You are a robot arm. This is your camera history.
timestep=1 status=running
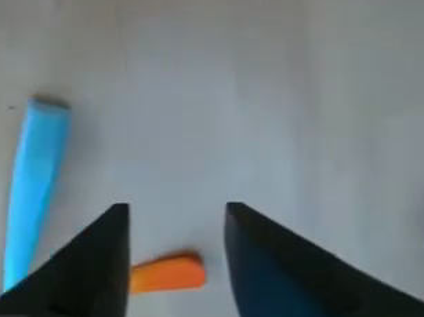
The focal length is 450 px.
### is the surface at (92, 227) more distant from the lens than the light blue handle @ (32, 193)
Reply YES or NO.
NO.

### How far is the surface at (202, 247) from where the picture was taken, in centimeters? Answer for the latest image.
17.5

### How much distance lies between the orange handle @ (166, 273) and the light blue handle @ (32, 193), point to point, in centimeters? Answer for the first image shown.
6.4

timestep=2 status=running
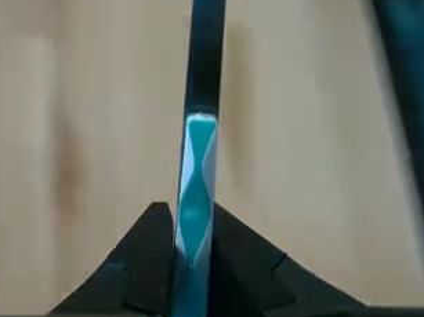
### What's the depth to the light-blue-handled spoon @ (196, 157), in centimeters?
8.0

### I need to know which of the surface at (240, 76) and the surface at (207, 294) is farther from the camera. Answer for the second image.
surface at (240, 76)

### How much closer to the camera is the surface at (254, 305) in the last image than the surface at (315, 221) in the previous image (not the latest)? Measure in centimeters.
11.1

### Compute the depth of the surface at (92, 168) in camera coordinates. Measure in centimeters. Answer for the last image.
22.5

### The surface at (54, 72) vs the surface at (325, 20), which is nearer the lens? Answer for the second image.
surface at (54, 72)

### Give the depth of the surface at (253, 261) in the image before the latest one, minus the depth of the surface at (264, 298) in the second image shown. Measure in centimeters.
2.5

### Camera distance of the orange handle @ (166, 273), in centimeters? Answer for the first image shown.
17.9

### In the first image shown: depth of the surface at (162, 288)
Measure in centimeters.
18.3

